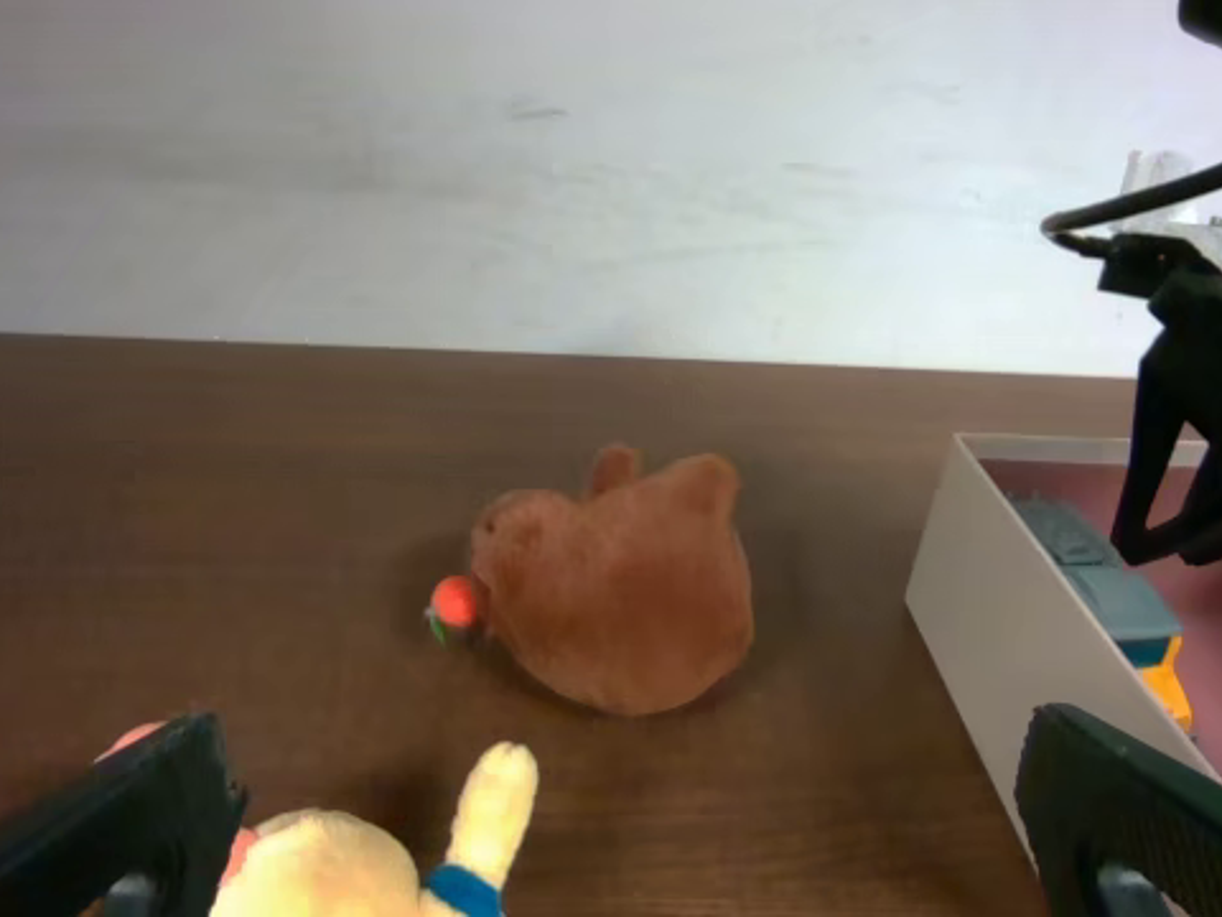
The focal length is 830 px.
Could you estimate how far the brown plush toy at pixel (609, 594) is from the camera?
The scene depth at the brown plush toy at pixel (609, 594) is 0.297m.
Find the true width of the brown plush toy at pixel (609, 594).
The brown plush toy at pixel (609, 594) is approximately 0.110m in width.
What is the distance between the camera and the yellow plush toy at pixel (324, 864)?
From the lens, the yellow plush toy at pixel (324, 864) is about 0.198m away.
